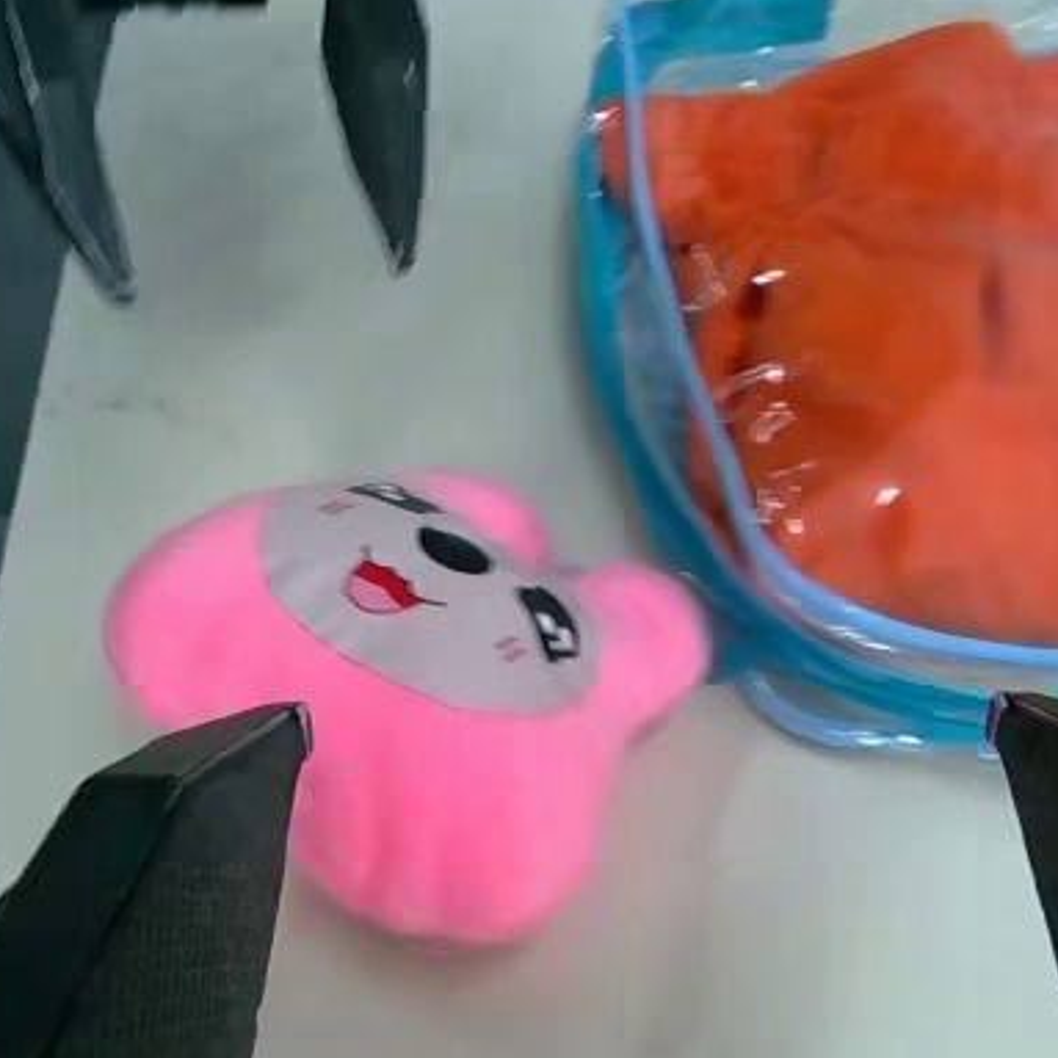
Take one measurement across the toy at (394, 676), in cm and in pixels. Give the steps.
Actual span: about 8.6 cm
Opposite edges: (161, 539), (604, 800)
Apparent span = sqrt((604 - 161)^2 + (800 - 539)^2) = 514 px
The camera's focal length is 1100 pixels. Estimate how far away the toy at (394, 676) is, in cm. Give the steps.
Depth = focal length * actual span / apparent span = 1100 * 8.6 / 514 = 18.4 cm
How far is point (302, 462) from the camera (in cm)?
26.9
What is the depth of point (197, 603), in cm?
17.7
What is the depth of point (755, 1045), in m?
0.19
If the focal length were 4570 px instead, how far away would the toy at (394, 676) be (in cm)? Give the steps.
Depth = focal length * actual span / apparent span = 4570 * 8.6 / 514 = 76.5 cm
